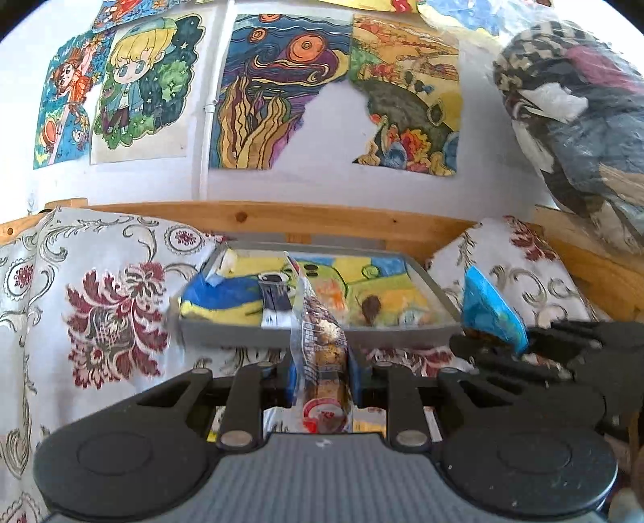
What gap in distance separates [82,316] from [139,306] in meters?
0.08

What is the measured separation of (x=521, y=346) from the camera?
0.488ft

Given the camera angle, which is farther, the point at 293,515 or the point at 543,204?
the point at 543,204

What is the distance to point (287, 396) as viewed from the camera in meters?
0.10

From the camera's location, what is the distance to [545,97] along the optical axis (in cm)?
32.6

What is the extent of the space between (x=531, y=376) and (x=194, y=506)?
0.15 meters

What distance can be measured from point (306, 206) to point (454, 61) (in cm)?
51.4

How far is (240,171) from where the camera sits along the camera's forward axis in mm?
562

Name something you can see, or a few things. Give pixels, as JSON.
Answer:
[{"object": "clear pastry packet", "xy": [322, 346]}]

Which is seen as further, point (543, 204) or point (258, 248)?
point (543, 204)

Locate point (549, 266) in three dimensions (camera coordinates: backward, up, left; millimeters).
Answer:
(-359, 20, -341)

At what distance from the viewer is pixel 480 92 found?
54.4 centimetres

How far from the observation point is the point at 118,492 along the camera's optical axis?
0.112 feet

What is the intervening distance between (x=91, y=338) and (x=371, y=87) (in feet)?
2.16

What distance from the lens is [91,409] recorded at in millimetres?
212

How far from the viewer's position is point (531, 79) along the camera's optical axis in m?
0.33

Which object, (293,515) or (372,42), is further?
(372,42)

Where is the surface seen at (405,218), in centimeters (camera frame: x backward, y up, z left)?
(-55.7, 11.8, -15.5)
